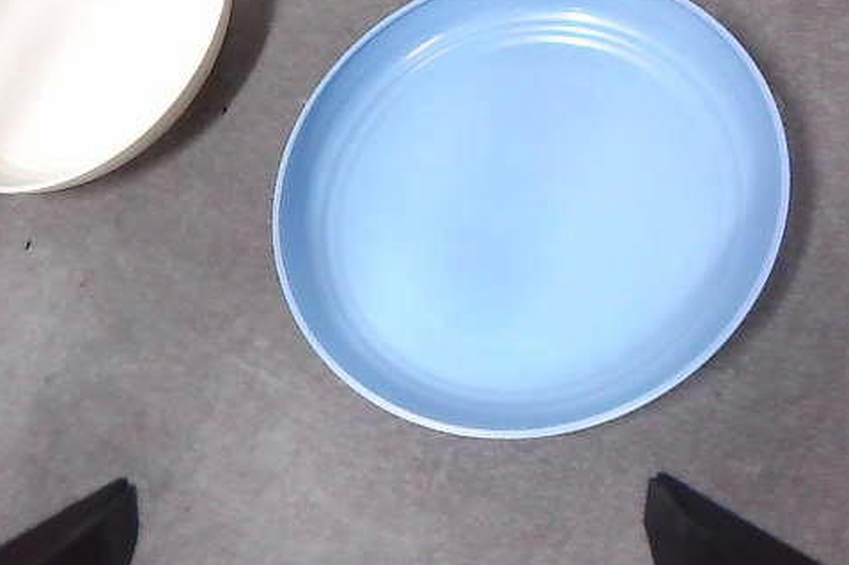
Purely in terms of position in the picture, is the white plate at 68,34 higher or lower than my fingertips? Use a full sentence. The white plate at 68,34 is higher in the picture.
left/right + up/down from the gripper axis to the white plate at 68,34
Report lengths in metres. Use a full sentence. To center the white plate at 68,34 on the tool axis, the gripper moves 0.175 m left and 0.055 m up.
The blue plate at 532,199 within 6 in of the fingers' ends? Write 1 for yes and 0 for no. 0
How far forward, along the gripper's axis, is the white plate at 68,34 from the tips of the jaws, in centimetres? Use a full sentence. The white plate at 68,34 lies ahead of the gripper tips, along the gripper axis, by 35.5 cm.
